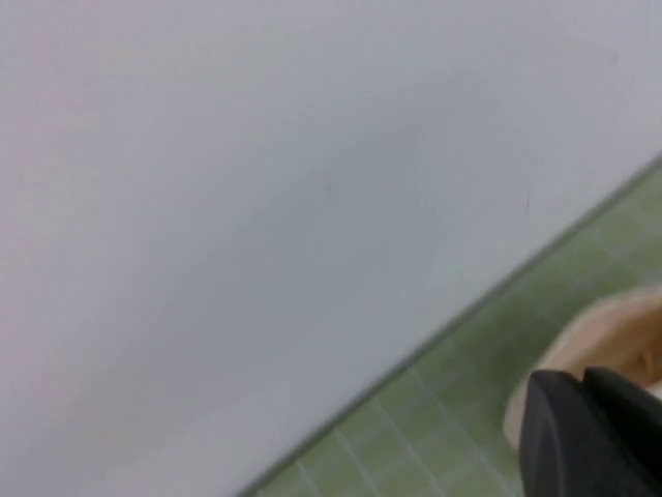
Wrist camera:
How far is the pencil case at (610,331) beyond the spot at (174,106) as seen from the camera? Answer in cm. 20 centimeters
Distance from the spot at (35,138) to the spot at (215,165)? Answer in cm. 10 centimeters
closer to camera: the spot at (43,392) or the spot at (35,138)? the spot at (35,138)
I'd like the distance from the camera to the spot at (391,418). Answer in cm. 63 centimeters
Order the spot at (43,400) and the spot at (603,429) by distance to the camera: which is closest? the spot at (603,429)
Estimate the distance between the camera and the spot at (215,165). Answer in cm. 36 centimeters
